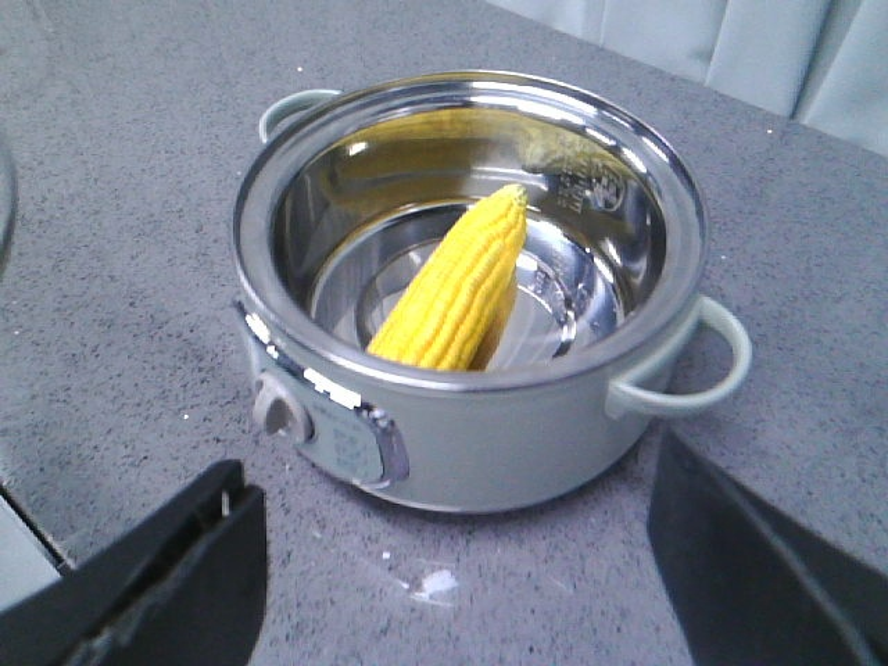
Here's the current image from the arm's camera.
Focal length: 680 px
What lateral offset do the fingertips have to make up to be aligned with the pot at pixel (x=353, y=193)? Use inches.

2.3 in left

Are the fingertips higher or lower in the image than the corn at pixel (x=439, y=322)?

lower

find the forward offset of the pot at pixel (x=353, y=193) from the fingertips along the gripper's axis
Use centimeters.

approximately 32.8 cm

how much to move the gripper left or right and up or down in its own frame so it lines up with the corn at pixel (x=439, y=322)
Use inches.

0.2 in left, 2.2 in down

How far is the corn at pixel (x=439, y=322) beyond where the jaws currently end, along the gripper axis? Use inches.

approximately 9.0 in

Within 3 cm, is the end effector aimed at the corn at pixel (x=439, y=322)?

no

